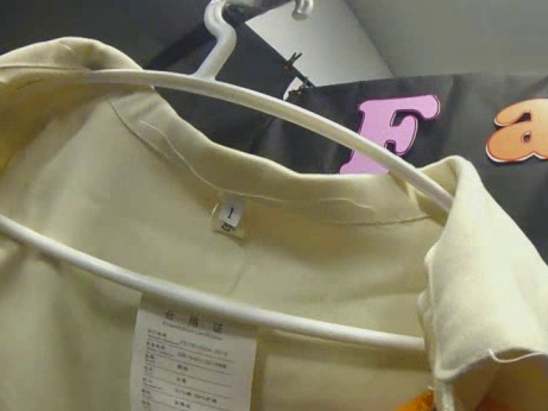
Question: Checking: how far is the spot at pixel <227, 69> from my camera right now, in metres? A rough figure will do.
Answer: 1.28 m.

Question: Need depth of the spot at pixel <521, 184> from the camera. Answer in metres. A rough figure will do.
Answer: 0.71 m.

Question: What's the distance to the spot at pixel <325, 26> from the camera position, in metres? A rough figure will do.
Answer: 2.24 m.

